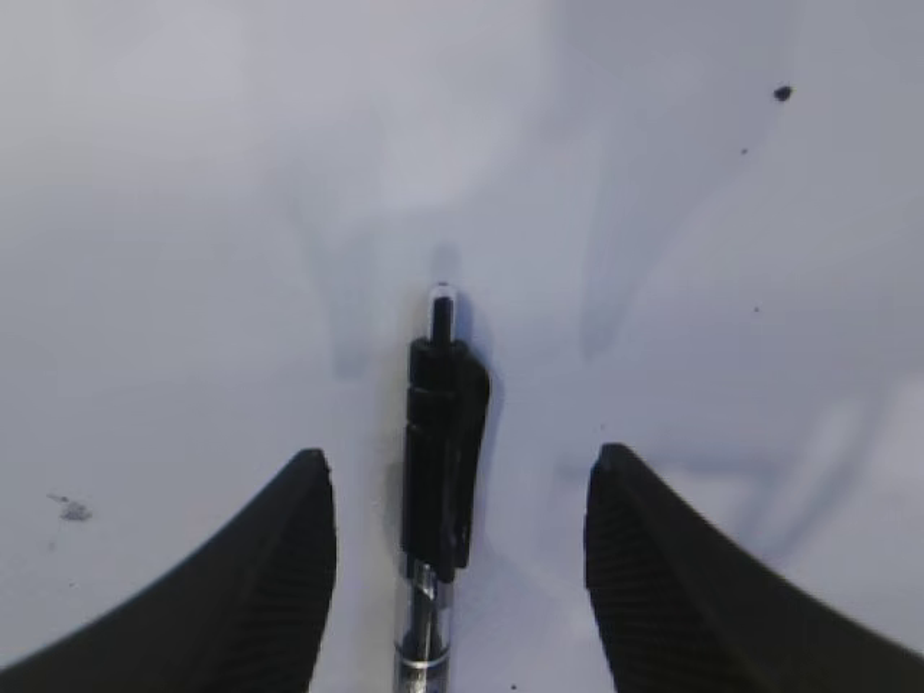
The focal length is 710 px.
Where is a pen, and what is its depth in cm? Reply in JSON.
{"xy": [448, 381], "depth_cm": 13.2}
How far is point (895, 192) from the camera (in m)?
0.139
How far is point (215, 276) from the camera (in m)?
0.135
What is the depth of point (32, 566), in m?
0.147
